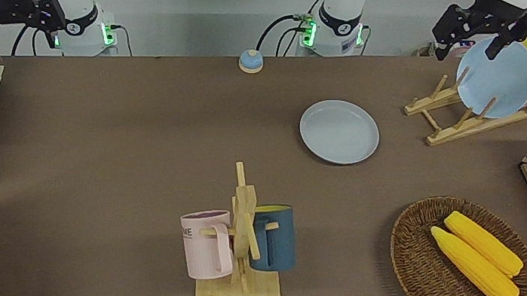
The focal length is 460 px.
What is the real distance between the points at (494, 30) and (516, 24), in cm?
5.3
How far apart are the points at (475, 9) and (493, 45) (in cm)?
11.8
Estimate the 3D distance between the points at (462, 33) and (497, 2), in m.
0.07
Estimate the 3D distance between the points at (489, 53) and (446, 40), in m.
0.11
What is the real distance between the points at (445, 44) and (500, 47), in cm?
9.9
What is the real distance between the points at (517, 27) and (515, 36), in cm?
1.7
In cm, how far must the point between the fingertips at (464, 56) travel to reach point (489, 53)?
4.3
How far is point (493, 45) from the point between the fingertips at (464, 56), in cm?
4.8
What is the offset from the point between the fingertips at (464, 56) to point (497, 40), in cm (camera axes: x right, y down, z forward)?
4.4, -2.3, -2.2
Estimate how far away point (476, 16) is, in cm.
71.4
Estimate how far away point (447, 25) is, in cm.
73.1
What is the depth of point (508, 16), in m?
0.68
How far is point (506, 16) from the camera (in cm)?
68.5
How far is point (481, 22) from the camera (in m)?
0.72
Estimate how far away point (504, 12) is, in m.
0.68
